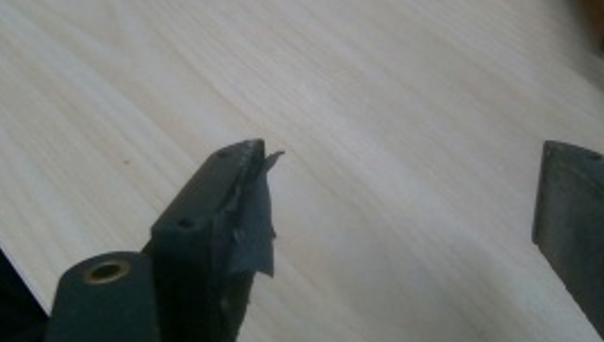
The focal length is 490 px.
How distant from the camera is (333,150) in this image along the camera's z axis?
145 mm

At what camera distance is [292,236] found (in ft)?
0.45

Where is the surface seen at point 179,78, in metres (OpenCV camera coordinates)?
(-0.039, -0.030, 0.162)

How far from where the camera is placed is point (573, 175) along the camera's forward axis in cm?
8.2

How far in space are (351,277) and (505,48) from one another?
0.290ft

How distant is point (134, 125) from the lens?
157 mm

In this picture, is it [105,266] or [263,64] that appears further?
[263,64]

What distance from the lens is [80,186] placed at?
15.1cm

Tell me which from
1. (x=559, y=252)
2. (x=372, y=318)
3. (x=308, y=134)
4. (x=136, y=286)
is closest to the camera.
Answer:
(x=136, y=286)

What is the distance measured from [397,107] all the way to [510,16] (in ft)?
0.17

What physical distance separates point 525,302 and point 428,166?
0.04 metres

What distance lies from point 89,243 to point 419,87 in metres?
0.10

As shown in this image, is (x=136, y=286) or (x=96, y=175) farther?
(x=96, y=175)

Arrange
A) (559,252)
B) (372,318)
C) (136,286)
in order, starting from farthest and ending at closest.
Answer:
1. (372,318)
2. (559,252)
3. (136,286)

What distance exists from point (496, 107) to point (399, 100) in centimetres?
3.0

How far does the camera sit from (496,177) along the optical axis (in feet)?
0.44

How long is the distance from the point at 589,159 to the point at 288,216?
8.0 centimetres

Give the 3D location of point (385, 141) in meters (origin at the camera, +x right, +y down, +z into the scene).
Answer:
(0.025, -0.009, 0.144)

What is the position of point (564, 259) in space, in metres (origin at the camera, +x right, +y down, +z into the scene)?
(0.048, 0.016, 0.086)

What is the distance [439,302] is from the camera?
0.409 ft

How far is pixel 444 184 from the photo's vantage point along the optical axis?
0.448 ft

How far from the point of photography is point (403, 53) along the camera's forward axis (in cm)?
15.6

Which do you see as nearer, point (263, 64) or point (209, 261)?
point (209, 261)
